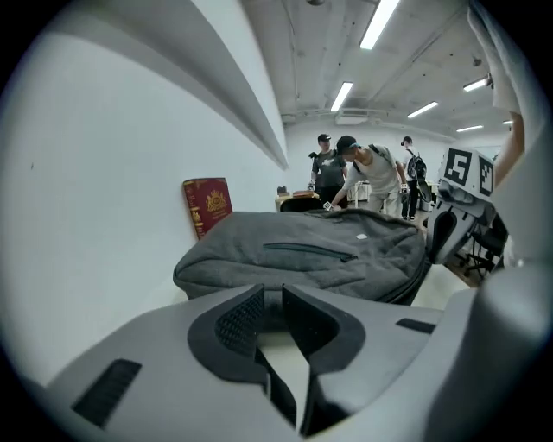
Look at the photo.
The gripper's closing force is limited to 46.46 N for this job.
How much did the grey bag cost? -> Can't tell from the photo
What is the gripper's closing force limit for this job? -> 46.46 N
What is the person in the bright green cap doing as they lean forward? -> The leaning person's cap is black, not green; they're reaching down
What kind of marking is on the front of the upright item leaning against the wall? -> A gold crest-like emblem
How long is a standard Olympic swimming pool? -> 50 metres
quick q: the backpack @ <320, 251> under 30 centimetres from the cam? Answer yes or no. -> yes
